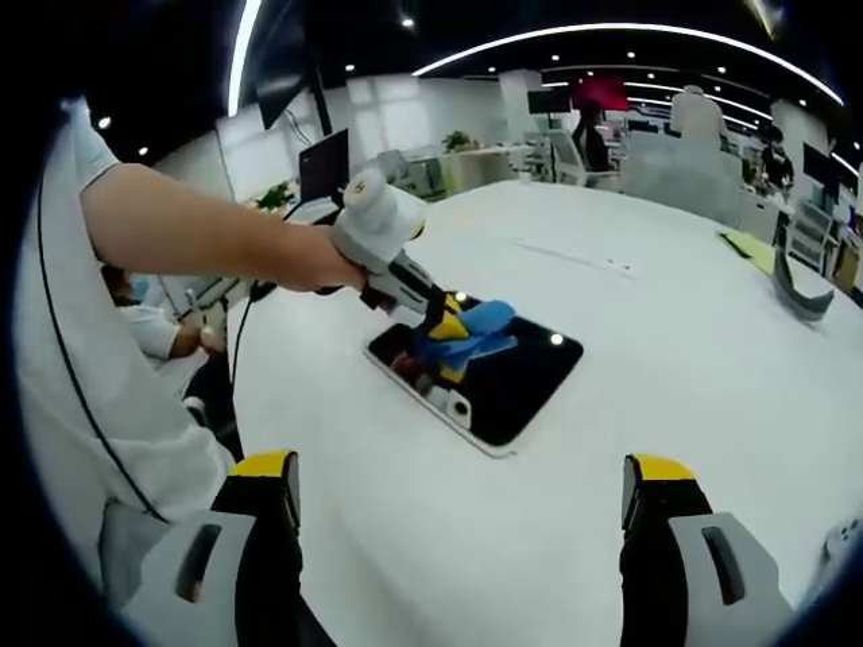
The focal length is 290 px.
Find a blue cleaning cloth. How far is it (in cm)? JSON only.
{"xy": [483, 322], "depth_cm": 31.4}
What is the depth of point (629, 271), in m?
0.39
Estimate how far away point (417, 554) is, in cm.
15.8
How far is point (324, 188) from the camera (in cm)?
80.7
